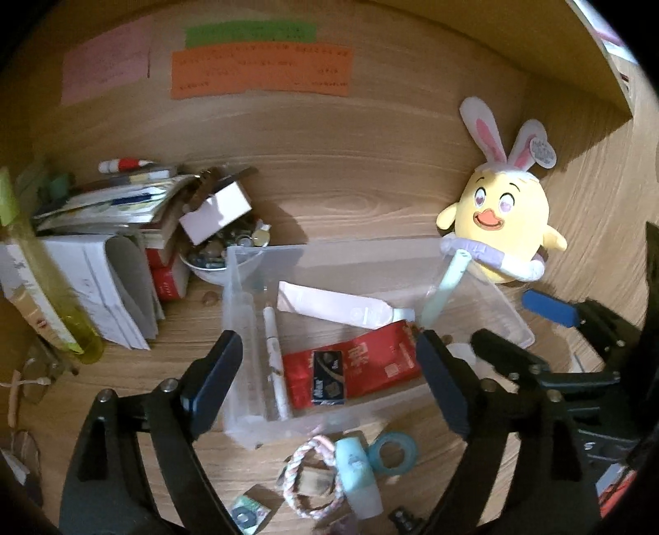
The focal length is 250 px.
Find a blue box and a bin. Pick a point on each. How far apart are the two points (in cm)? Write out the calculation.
Blue box: pixel (328, 383), depth ≈ 19.3 cm
Bin: pixel (371, 251), depth ≈ 26.1 cm
Difference in the image plane ≈ 12.0 cm
Depth difference = 26.1 − 19.3 = 6.8 cm
Distance = √(difference in the image plane² + depth difference²) = √(12.0² + 6.8²) = 13.8 cm
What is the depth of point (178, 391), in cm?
6.8
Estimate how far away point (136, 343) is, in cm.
19.1
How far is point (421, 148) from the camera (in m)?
0.32
